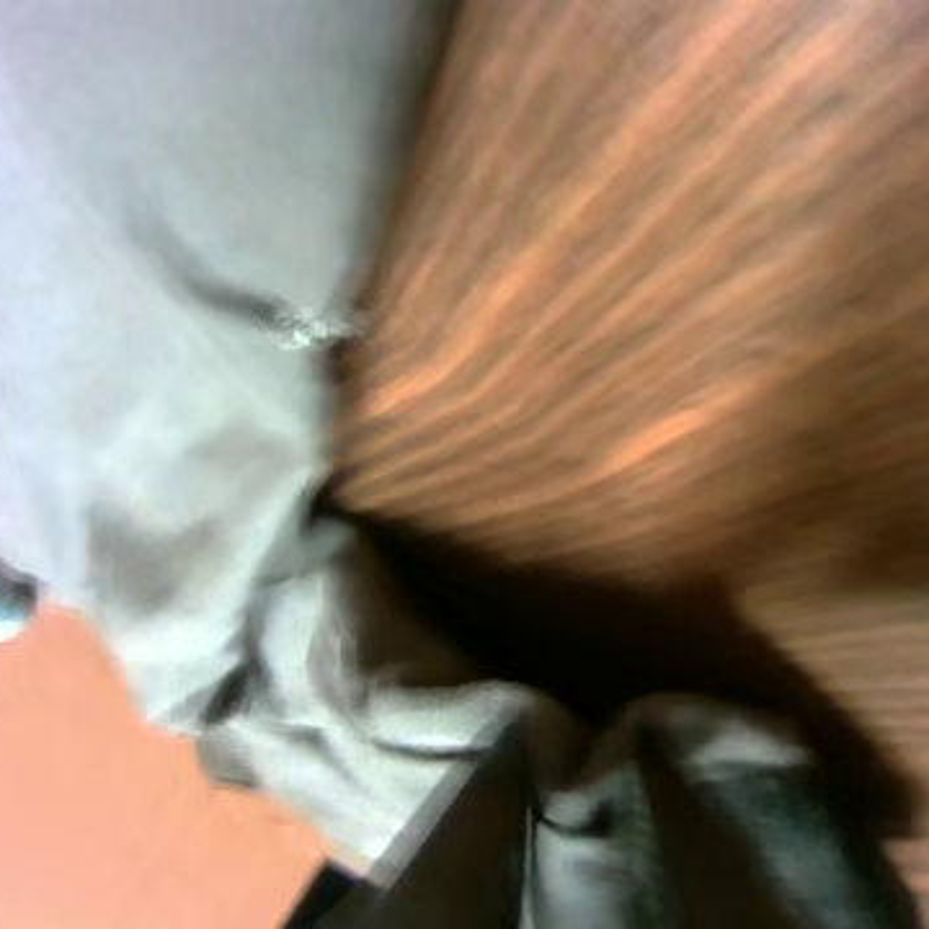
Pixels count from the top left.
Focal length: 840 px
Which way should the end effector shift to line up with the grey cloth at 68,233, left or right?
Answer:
left
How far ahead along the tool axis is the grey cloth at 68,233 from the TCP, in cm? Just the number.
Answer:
4.7
